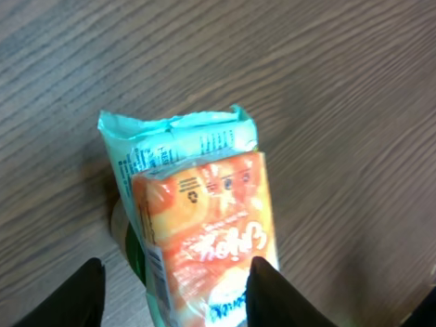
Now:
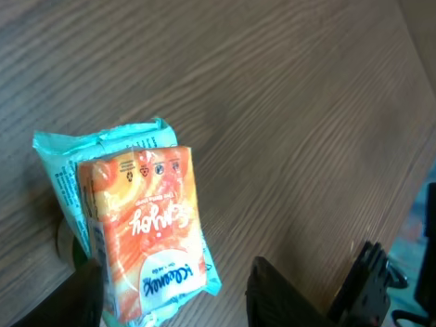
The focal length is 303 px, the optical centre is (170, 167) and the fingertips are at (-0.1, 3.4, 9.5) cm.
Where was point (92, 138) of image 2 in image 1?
[161, 125]
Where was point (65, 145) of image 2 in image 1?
[132, 129]
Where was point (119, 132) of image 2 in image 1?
[192, 120]
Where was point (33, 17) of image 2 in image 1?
out of view
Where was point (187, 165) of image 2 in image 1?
[260, 175]
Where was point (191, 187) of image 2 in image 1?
[265, 199]
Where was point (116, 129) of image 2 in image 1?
[189, 116]
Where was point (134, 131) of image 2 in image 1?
[209, 120]
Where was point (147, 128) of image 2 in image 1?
[224, 119]
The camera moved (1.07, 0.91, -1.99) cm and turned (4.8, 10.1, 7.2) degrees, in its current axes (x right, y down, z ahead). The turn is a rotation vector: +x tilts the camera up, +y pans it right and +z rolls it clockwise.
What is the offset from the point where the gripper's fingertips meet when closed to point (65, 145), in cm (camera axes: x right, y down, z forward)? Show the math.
In image 1: (132, 129)
Lens distortion: small
Without the rotation = (132, 129) rotated by (-4.8, -10.1, -7.2) degrees = (73, 162)
Parallax in y = 162 − 145 = 17 px
Pixels from centre = 162 − 167 = -5 px
Depth = (focal length × move down − pixels from centre × move ahead) ÷ parallax = (303 × 0.91 − (-5) × (-1.99)) ÷ 17 = (275.73 − 9.95) ÷ 17 = 265.78 ÷ 17 = 15.6 cm
Right of the camera = (x − centre x) × depth ÷ focal length = (65 − 170) × 15.6 ÷ 303 = -5.4 cm
Down from the camera = (y − centre y) × depth ÷ focal length = (145 − 167) × 15.6 ÷ 303 = -1.1 cm
Offset = (right, down, depth) − fingertips = (-5.4, -1.1, 15.6) − (-0.1, 3.4, 9.5) = (-5.3, -4.5, 6.1) cm
Between the fingers? no
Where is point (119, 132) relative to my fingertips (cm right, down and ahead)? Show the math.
In image 1: (192, 120)
Lens distortion: small
Without the rotation = (192, 120) rotated by (-4.8, -10.1, -7.2) degrees = (134, 147)
Parallax in x = 134 − 119 = 15 px
Pixels from centre = 134 − 170 = -36 px
Depth = (focal length × move right − pixels from centre × move ahead) ÷ parallax = (303 × 1.07 − (-36) × (-1.99)) ÷ 15 = (324.21 − 71.64) ÷ 15 = 252.57 ÷ 15 = 16.8 cm
Right of the camera = (x − centre x) × depth ÷ focal length = (119 − 170) × 16.8 ÷ 303 = -2.8 cm
Down from the camera = (y − centre y) × depth ÷ focal length = (132 − 167) × 16.8 ÷ 303 = -1.9 cm
Offset = (right, down, depth) − fingertips = (-2.8, -1.9, 16.8) − (-0.1, 3.4, 9.5) = (-2.7, -5.3, 7.3) cm
Between the fingers? no
